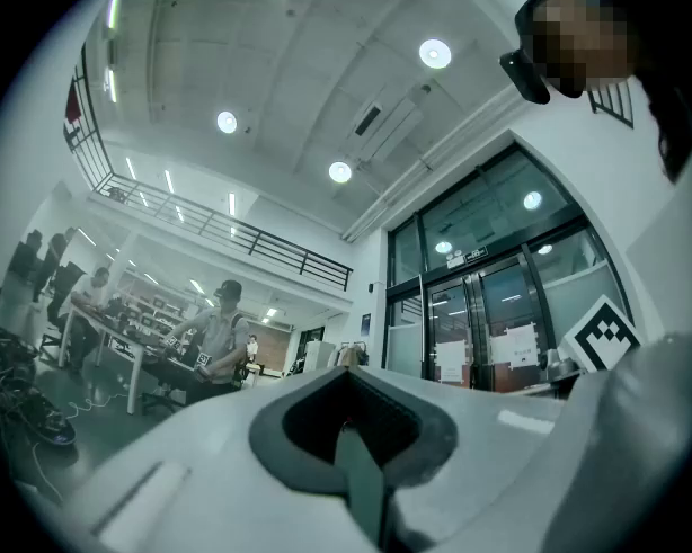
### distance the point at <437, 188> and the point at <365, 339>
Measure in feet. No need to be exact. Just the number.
11

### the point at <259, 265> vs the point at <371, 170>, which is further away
point at <371, 170>

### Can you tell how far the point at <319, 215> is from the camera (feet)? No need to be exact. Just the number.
15

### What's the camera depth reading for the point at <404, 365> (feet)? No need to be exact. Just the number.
8

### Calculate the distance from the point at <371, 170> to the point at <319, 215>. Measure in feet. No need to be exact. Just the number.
6

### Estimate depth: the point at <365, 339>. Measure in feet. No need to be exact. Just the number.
10

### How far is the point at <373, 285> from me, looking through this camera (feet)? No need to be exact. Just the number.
11

